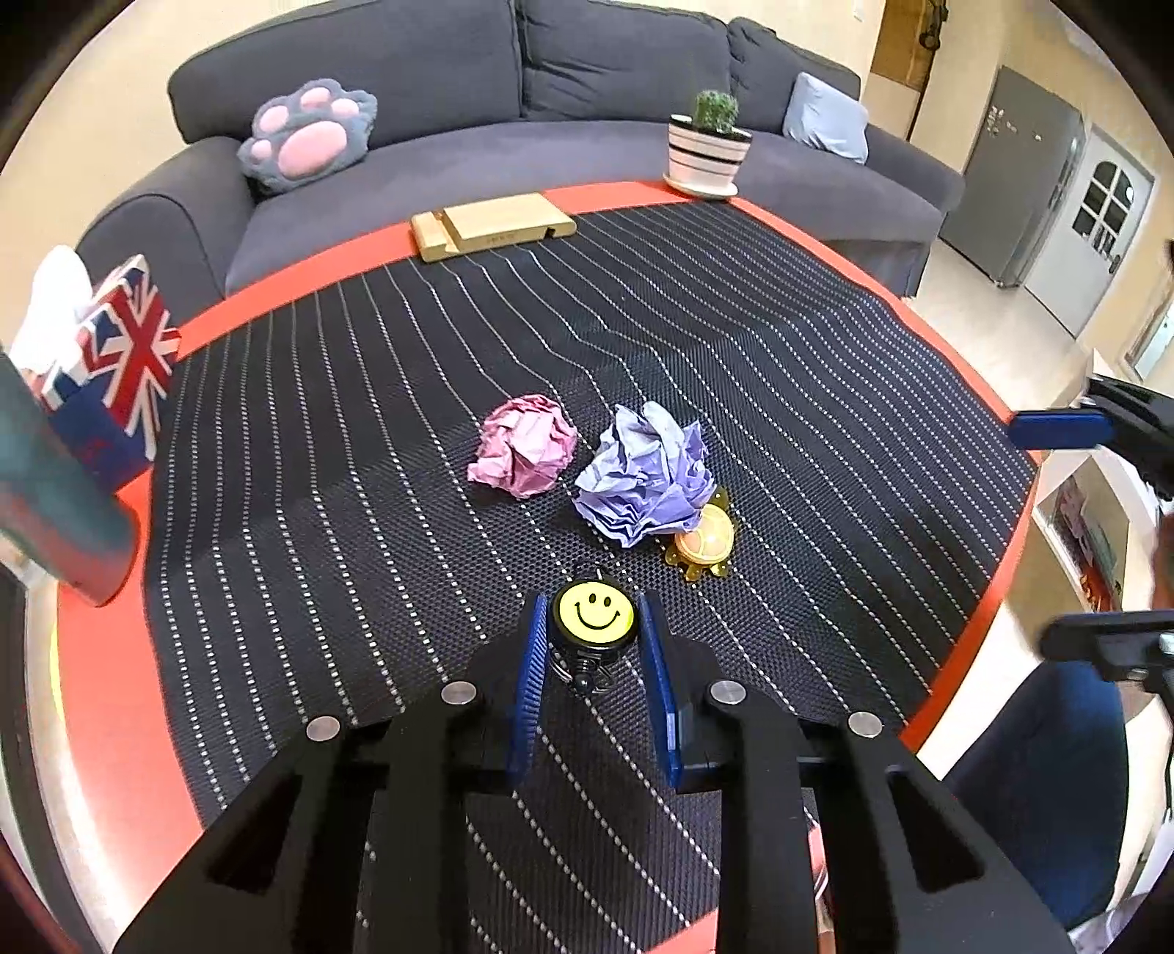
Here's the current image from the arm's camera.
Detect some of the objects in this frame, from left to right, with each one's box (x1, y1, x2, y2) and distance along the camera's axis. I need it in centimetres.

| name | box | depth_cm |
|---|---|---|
| wooden phone stand | [411, 193, 576, 263] | 30.7 |
| pink crumpled paper | [467, 394, 578, 499] | 16.5 |
| purple crumpled paper | [574, 401, 715, 548] | 16.3 |
| potted cactus | [664, 90, 751, 198] | 36.2 |
| orange turtle toy | [665, 487, 736, 583] | 17.3 |

